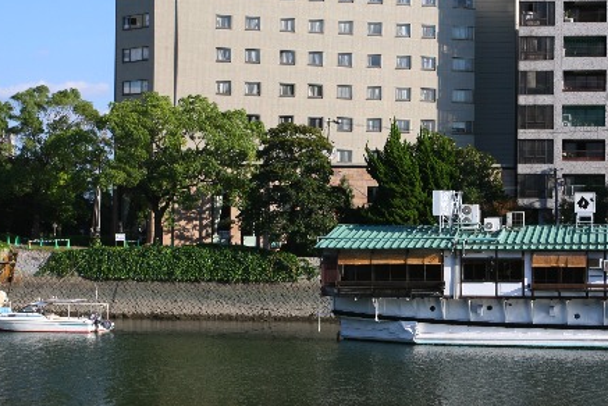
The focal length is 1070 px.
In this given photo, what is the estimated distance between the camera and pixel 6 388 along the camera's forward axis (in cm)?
5320

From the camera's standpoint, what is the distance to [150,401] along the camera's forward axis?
4951 cm

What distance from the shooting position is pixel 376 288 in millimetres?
72583

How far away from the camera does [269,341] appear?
7411 cm

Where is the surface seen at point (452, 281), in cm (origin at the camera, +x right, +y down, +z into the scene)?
(1003, 531, 7172)

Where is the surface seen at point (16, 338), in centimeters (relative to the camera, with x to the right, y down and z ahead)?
(-1994, 947, 7638)

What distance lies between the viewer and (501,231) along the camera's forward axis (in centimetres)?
7425

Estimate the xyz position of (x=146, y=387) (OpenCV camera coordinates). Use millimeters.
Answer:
(-7712, 9102, 53496)

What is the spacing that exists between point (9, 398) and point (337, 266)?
94.4 feet

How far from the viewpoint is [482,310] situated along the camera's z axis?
71.2m

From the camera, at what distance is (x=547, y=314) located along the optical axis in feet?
230

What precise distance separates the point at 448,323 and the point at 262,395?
913 inches

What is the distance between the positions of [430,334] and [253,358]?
13.2 meters

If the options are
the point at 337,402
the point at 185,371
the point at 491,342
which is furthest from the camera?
the point at 491,342

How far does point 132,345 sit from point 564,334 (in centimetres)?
2834

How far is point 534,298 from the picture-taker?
69.9m

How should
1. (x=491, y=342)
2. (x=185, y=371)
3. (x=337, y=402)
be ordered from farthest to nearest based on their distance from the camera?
1. (x=491, y=342)
2. (x=185, y=371)
3. (x=337, y=402)

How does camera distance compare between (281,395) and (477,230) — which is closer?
(281,395)

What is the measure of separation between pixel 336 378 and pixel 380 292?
55.2ft

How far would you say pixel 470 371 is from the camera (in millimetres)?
58827

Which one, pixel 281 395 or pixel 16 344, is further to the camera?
pixel 16 344

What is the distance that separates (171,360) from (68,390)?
36.0ft

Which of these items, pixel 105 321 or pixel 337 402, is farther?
pixel 105 321
